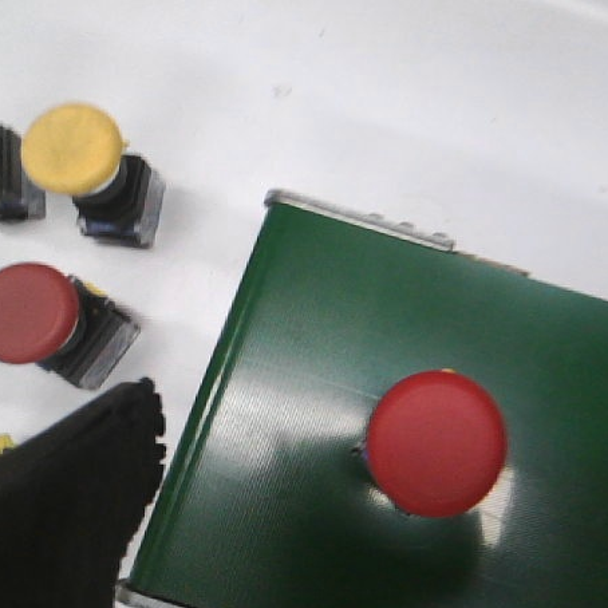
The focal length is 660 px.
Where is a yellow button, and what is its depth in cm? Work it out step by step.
Location: (72, 146)
Endpoints: (22, 149), (122, 149)
Size in pixels = 122 - 22 = 100 px
Actual size ≈ 3.7 cm
Distance = focal length × actual size / size in pixels = 660 × 3.7 / 100 = 24.4 cm
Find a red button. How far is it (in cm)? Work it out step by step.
Location: (435, 437)
Endpoints: (366, 443), (505, 443)
Size in pixels = 505 - 366 = 139 px
Actual size ≈ 3.8 cm
Distance = focal length × actual size / size in pixels = 660 × 3.8 / 139 = 18.0 cm
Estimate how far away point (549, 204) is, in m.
0.344
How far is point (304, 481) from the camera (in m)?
0.239
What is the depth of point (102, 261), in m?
0.319
